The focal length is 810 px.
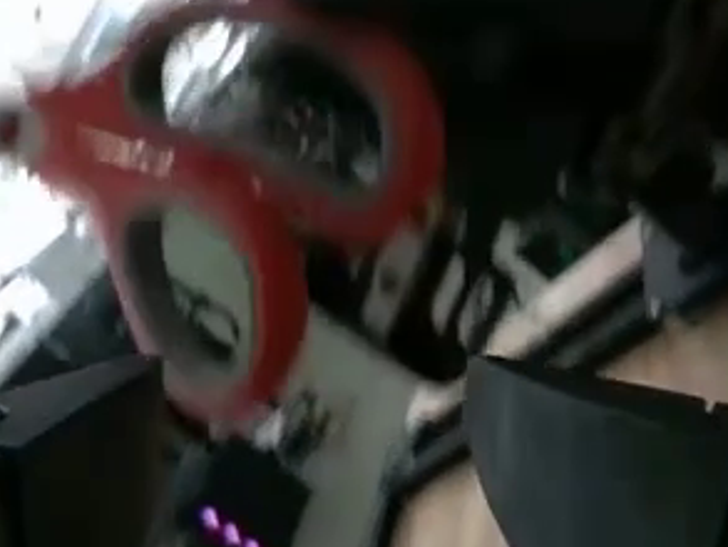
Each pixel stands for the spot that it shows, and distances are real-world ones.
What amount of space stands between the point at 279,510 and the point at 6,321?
1980mm

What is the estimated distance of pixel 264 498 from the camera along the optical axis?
3587 millimetres

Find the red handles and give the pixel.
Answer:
[237, 177]

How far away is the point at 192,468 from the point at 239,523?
0.352m

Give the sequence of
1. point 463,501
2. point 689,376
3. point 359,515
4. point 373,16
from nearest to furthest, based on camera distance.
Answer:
point 373,16
point 689,376
point 463,501
point 359,515

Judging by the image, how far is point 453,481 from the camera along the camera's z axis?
702 millimetres

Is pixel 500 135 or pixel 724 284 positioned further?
pixel 724 284

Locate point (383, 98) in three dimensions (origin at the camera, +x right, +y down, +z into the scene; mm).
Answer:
(3, -36, 166)

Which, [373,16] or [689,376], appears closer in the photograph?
[373,16]

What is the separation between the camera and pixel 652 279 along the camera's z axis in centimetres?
60.4

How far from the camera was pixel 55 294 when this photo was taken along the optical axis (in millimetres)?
4419

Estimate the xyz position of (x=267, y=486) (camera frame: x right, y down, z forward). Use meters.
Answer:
(-0.448, 0.960, 3.635)

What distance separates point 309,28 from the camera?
174 millimetres

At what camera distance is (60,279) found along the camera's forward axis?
14.589ft

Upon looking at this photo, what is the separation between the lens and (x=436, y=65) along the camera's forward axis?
183 mm

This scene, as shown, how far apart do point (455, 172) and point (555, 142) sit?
23 mm

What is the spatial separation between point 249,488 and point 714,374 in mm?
3281

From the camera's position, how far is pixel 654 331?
60.4 centimetres
